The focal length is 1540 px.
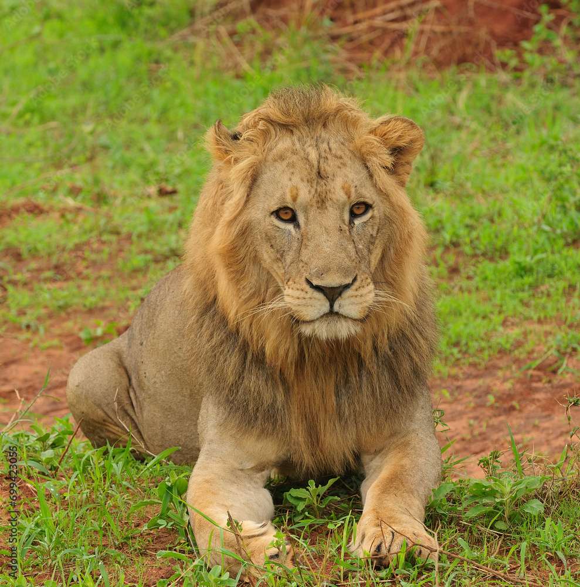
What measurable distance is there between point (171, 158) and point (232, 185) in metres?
10.8

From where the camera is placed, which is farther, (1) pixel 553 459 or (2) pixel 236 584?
(1) pixel 553 459

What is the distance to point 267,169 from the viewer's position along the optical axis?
6559 millimetres

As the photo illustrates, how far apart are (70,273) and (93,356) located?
209 inches

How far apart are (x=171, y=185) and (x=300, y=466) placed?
9.85 meters

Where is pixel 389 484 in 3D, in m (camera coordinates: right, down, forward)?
(0.41, 0.78, 6.28)

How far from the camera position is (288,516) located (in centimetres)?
676

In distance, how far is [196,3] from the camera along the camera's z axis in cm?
2192

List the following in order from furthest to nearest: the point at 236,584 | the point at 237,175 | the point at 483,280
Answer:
the point at 483,280
the point at 237,175
the point at 236,584

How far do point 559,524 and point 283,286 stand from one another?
4.76ft

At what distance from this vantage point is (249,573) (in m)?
5.63

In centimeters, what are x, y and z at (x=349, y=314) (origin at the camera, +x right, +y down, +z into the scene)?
(23, 8, 595)

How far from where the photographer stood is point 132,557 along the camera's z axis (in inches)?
246

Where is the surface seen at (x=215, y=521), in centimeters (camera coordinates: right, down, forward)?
(-29, 89, 599)

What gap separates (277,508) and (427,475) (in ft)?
2.61

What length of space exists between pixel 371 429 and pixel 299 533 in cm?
63

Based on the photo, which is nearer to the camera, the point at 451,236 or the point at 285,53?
the point at 451,236

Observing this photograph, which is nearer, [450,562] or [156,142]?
[450,562]

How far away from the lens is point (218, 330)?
7.14 metres

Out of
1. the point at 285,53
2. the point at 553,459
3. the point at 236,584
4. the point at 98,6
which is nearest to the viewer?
the point at 236,584

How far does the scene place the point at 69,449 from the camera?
27.3ft

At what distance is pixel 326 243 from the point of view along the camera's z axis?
601 centimetres

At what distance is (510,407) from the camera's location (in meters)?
9.32
